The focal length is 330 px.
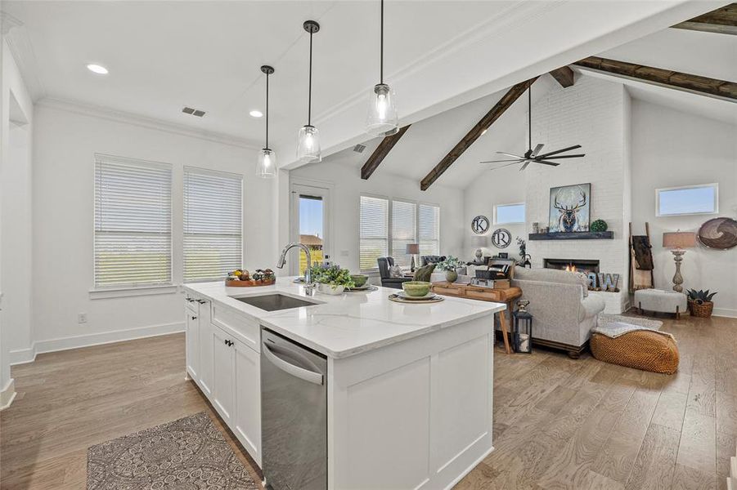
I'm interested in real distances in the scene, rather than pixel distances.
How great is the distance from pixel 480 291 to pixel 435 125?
4.41 m

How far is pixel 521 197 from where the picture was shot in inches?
356

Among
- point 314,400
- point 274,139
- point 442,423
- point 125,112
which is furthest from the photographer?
point 274,139

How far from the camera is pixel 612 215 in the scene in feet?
20.4

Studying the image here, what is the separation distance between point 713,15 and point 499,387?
3699 millimetres

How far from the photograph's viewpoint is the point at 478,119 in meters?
7.52

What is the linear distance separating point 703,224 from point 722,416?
5111mm

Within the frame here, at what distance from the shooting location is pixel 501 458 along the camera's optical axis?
1941mm

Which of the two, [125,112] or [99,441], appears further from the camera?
[125,112]

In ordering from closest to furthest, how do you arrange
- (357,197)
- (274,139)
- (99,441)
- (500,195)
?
(99,441) < (274,139) < (357,197) < (500,195)

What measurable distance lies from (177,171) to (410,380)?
468cm

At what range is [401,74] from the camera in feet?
11.0

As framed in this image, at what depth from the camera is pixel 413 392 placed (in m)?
1.49

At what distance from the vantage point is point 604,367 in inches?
132

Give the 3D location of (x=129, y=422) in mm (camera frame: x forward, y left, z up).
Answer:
(2359, 1685, -1255)

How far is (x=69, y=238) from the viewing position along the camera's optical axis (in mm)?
3980

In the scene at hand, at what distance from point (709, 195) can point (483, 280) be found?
515 centimetres

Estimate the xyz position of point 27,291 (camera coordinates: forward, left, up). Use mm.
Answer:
(3432, 3500, -474)

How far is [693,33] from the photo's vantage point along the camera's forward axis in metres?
3.40

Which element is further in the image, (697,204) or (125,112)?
(697,204)

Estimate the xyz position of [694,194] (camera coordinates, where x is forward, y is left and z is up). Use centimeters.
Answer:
(595, -581, 90)

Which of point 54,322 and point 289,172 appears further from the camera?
point 289,172

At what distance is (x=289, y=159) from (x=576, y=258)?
5.77 meters
